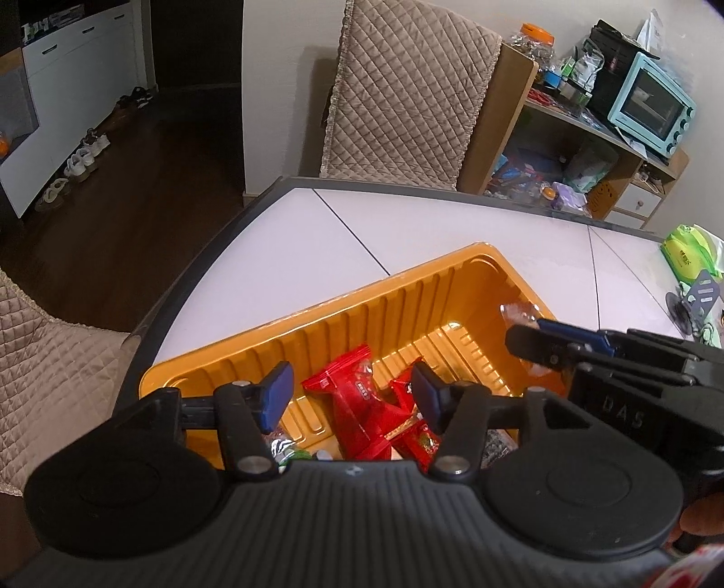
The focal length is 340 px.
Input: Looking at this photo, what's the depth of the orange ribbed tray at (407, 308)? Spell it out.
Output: twenty-four centimetres
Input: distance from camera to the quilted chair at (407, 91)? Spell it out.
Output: eighty-one centimetres
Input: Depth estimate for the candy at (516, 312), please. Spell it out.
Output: nineteen centimetres
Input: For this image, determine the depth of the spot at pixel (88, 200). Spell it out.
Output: one hundred thirty-two centimetres
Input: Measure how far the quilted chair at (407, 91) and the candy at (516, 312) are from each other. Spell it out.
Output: eighty-four centimetres
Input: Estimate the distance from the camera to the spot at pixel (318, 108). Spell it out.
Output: one hundred nine centimetres
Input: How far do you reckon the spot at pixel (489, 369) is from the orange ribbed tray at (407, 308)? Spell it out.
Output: ten centimetres
